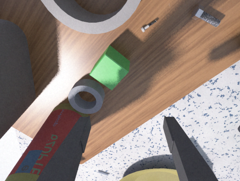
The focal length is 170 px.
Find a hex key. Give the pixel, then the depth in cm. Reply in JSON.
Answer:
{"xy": [103, 178], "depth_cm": 37.4}

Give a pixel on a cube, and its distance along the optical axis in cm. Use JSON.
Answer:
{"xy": [110, 68], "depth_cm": 19.3}

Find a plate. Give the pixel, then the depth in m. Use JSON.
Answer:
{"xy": [149, 179], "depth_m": 0.362}

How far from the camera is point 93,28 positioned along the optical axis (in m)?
0.157

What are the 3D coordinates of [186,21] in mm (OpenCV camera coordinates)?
(77, -79, 190)

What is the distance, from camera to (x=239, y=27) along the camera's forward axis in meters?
0.187

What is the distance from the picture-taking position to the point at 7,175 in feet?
5.335

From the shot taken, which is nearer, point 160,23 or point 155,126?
point 160,23

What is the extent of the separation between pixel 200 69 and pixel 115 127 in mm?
165

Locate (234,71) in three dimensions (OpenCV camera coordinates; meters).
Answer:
(0.152, -0.025, 0.216)

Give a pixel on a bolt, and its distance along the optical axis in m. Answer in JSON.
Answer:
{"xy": [147, 26], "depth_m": 0.192}

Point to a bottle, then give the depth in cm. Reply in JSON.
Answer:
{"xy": [40, 150], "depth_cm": 19.3}

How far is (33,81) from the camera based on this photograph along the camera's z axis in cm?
25.3

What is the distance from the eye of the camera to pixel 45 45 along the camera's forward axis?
222mm

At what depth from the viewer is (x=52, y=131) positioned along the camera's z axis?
0.219 m

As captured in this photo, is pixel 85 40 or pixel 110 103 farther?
pixel 110 103

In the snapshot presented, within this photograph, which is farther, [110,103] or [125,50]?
[110,103]

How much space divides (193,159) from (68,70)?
0.190 metres

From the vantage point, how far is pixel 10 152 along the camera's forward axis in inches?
55.77

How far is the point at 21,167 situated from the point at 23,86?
0.105m

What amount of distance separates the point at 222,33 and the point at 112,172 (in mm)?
335

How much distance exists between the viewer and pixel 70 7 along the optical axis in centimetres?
16.9
